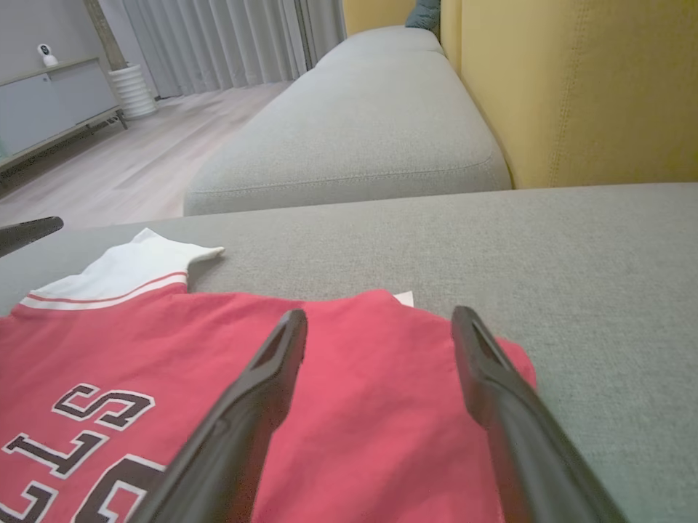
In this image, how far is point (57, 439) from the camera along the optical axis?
0.660ft

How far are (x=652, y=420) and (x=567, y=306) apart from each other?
7.9 centimetres

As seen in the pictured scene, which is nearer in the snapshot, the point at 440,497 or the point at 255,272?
the point at 440,497

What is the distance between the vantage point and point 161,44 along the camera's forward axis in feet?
11.830

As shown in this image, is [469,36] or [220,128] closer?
[469,36]

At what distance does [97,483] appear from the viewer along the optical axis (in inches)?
6.90

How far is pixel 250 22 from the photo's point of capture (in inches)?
132.97

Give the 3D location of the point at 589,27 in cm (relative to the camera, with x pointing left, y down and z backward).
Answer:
(-25.9, -25.3, -37.9)

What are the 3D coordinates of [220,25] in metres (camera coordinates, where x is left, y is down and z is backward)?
(1.160, -2.136, -3.442)

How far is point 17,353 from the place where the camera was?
0.265 meters

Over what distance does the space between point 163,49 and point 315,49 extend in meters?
1.480

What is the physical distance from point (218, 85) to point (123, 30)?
849mm

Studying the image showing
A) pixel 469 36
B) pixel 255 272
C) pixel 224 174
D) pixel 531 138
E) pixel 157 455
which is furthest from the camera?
pixel 469 36

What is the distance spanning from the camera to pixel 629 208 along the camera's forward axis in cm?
30.5

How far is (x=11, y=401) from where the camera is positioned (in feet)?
0.754

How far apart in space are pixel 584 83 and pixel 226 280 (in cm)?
44.7

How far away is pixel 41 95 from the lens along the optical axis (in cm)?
226.0

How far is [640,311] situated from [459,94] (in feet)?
2.448

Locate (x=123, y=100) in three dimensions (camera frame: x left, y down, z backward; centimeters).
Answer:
(181.3, -129.2, -305.1)

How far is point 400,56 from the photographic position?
51.04 inches

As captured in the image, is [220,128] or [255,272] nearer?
[255,272]

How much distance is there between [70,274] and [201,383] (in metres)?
0.256

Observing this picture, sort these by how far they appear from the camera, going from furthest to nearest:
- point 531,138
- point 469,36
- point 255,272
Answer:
point 469,36 → point 531,138 → point 255,272
